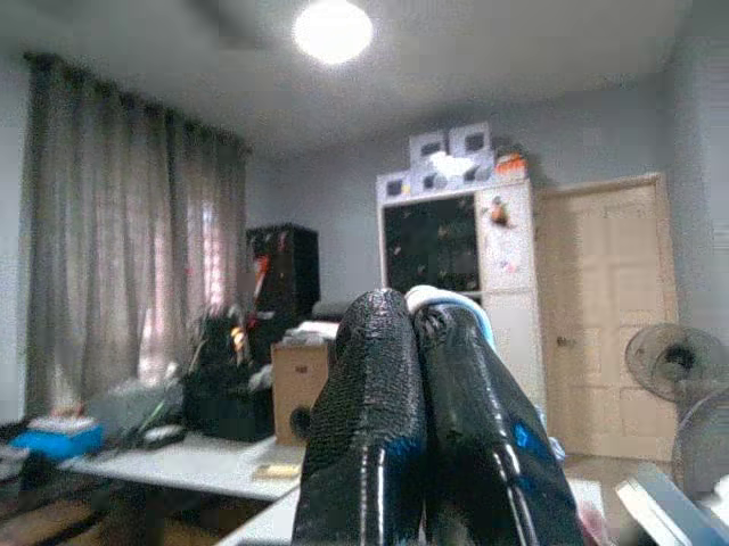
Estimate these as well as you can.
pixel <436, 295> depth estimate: 9 cm
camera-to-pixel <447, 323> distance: 8 cm
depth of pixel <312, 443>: 7 cm
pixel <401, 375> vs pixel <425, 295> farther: pixel <425, 295>
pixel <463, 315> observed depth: 9 cm
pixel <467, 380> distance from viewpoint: 7 cm
